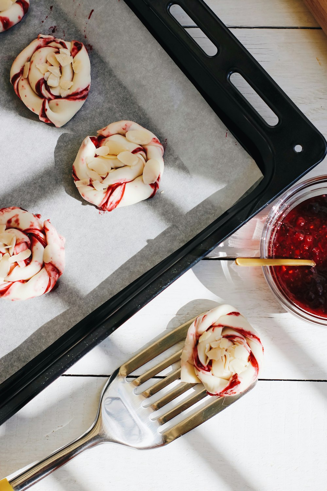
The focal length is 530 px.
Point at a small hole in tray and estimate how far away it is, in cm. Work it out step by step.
Location: (253, 99)
Edge pixels: (231, 73), (276, 124)
Size in pixels = √((276 − 231)² + (124 − 73)²) = 68 px
Actual size ≈ 5.7 cm
Distance = focal length × actual size / size in pixels = 530 × 5.7 / 68 = 44.4 cm
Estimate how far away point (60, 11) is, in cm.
45.2
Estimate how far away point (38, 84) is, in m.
0.438
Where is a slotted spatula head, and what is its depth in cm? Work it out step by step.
Location: (143, 412)
Edge pixels: (103, 427), (255, 382)
Size in pixels = √((255 − 103)² + (427 − 382)²) = 159 px
Actual size ≈ 13.3 cm
Distance = focal length × actual size / size in pixels = 530 × 13.3 / 159 = 44.3 cm
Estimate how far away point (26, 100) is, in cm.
44.2
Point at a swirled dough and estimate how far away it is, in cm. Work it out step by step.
Location: (52, 78)
Edge pixels: (46, 36), (59, 126)
Size in pixels = √((59 − 46)² + (126 − 36)²) = 91 px
Actual size ≈ 7.5 cm
Distance = focal length × actual size / size in pixels = 530 × 7.5 / 91 = 43.7 cm
